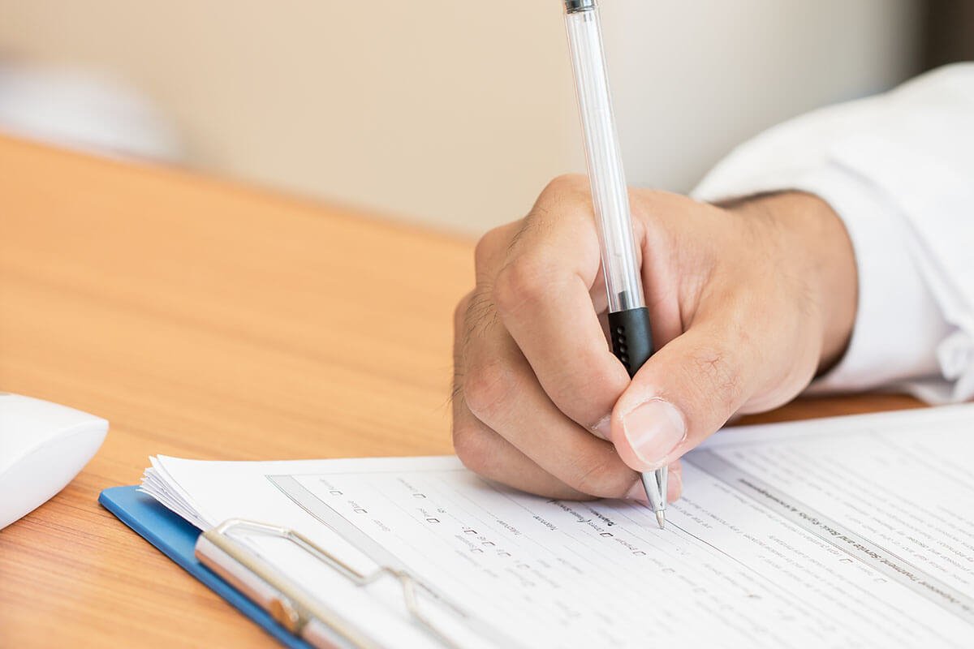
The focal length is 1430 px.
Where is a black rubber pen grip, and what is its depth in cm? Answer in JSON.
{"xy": [631, 337], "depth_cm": 40.7}
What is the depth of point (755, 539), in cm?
39.7
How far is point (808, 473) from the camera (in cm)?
44.9
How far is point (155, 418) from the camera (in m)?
0.468
